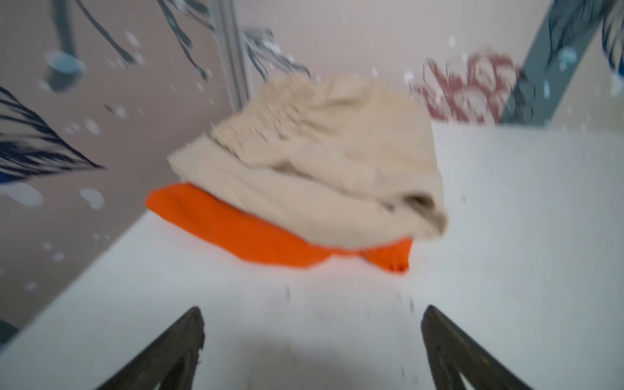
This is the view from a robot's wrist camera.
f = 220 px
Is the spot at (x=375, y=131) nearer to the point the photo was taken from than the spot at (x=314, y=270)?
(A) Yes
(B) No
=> B
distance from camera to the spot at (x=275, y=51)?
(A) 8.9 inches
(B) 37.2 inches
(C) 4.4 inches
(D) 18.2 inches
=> D
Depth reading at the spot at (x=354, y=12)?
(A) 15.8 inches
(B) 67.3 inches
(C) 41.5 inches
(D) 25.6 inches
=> A
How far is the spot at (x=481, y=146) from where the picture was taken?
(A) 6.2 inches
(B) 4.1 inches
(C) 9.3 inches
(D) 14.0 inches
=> D
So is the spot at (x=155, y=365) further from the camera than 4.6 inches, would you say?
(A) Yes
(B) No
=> B
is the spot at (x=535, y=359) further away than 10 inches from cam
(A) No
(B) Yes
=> A
